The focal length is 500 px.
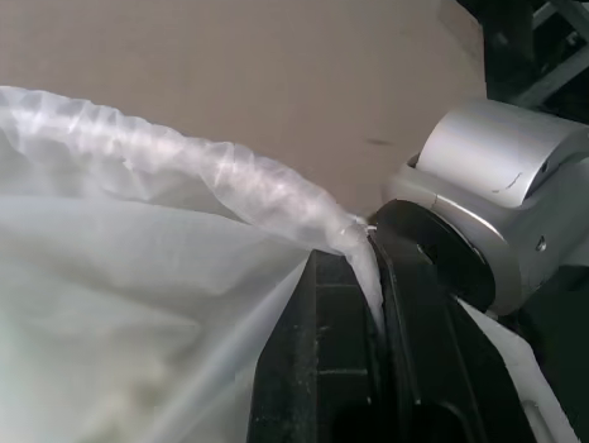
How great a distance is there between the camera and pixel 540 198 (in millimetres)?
154

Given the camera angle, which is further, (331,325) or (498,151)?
(498,151)

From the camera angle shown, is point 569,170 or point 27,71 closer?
point 569,170

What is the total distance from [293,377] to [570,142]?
0.14 meters

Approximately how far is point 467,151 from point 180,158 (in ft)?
0.36

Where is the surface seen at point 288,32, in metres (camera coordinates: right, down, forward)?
(-0.004, -0.145, 0.383)

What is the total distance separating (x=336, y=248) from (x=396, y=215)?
9.0 centimetres

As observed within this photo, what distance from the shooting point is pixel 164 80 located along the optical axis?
288mm

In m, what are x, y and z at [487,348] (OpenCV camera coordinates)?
(0.025, 0.017, 0.064)

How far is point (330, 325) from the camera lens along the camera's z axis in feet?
0.22

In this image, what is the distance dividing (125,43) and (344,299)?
0.858 ft

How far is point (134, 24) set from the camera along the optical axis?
0.30 metres

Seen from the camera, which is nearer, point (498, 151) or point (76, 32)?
point (498, 151)

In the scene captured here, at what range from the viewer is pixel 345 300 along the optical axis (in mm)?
70

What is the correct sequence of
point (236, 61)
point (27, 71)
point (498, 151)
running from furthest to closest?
point (236, 61)
point (27, 71)
point (498, 151)

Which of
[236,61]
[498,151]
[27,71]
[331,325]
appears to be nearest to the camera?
[331,325]

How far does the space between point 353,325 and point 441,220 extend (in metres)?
0.10

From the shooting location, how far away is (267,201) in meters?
0.09

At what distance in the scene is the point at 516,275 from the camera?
155 millimetres

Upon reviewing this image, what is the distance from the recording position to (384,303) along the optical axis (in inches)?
2.86

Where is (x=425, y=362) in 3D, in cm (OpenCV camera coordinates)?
(1.6, 1.8, 6.1)

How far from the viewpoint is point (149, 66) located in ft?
0.94
